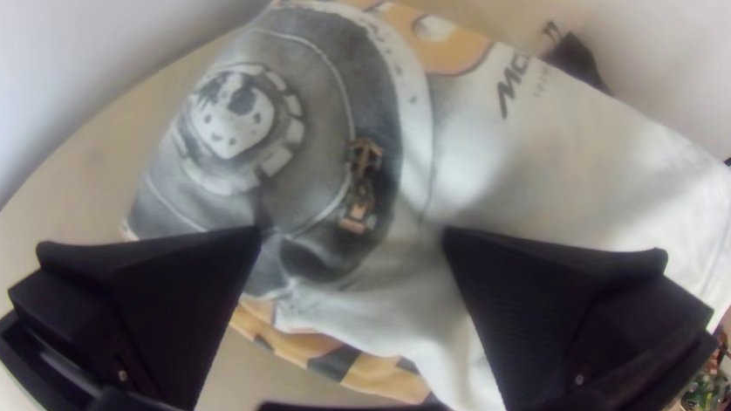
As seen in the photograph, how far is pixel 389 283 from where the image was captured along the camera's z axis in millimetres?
93

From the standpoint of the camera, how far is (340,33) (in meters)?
0.098

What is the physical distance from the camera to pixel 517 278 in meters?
0.067

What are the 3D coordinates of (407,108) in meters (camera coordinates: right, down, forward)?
(0.014, -0.031, 0.094)

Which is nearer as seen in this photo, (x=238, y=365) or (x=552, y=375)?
(x=552, y=375)

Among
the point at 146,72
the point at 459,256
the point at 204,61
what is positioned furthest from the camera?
the point at 146,72

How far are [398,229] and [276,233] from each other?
1.55 inches

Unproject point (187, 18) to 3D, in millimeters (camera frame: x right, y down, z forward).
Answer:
(-234, -234, 283)

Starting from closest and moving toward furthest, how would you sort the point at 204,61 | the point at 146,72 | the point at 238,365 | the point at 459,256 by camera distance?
the point at 459,256
the point at 238,365
the point at 204,61
the point at 146,72

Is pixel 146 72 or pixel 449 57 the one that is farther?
pixel 146 72

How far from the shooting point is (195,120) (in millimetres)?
93

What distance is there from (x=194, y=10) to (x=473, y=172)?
394 millimetres

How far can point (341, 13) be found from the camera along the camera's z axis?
0.102 m

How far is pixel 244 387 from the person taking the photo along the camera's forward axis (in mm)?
119

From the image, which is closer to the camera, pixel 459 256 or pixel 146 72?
pixel 459 256

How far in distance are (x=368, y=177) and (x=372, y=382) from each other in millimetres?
96

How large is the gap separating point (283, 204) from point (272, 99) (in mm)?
36

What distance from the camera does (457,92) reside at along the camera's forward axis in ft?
0.304

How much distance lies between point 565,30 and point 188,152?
1418mm

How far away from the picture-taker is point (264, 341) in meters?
0.125

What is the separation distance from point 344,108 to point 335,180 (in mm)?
24

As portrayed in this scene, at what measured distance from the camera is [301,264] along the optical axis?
95 mm

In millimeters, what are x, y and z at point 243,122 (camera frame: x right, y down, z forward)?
(-41, -27, 93)
